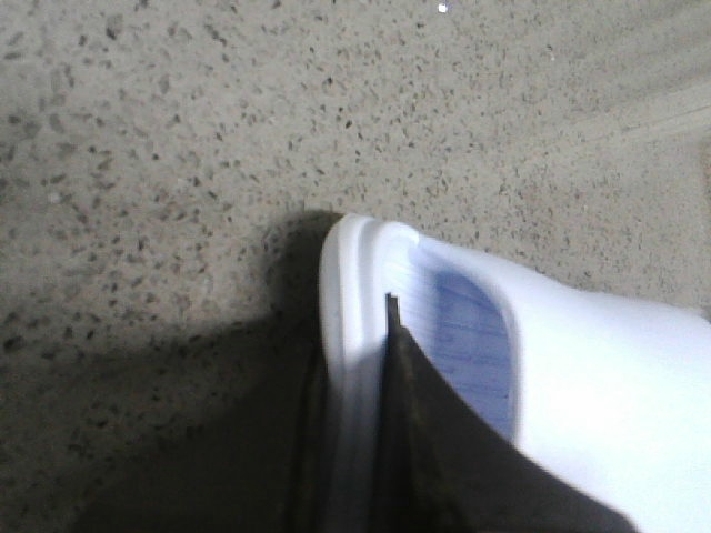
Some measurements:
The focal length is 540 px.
Estimate how far from the lens pixel (7,36) is. I need it in millimeters. Roughly is fine.
Answer:
The depth of pixel (7,36) is 101mm.
the depth at pixel (463,249), in millimeters? Roughly is fine.
Answer:
Pixel (463,249) is at a depth of 167mm.
I need to know if pixel (139,267) is closer than 200mm to the camera. Return a boolean.
Answer:
true
Pixel (553,57) is how far from the camera, in millimeters? Roughly is fine.
Answer:
The range from the camera to pixel (553,57) is 246mm.
Need the closer of pixel (623,84) and pixel (80,142) to the camera.
Answer:
Of the two, pixel (623,84) and pixel (80,142), the one nearest the camera is pixel (80,142).
In this photo, does pixel (82,163) lie less than 60mm from the point the shot was taken from? Return a boolean.
Answer:
false
Can you measure pixel (82,163) to pixel (623,84), in millimeters? Roughly is fine.
Answer:
The Euclidean distance from pixel (82,163) to pixel (623,84) measures 281mm.
